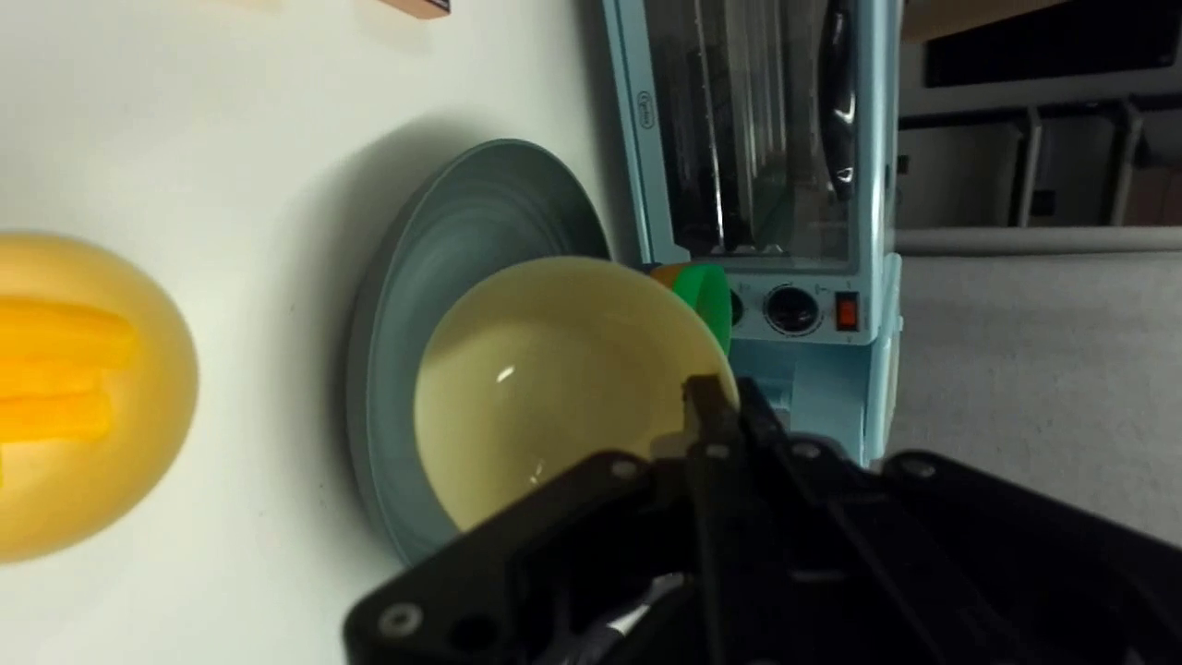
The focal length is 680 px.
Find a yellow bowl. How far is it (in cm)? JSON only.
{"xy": [568, 347], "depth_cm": 18.0}
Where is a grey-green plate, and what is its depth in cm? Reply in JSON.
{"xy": [502, 213], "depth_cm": 39.1}
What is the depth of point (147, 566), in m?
0.23
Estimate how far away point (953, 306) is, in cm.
162.6
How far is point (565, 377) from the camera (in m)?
0.18
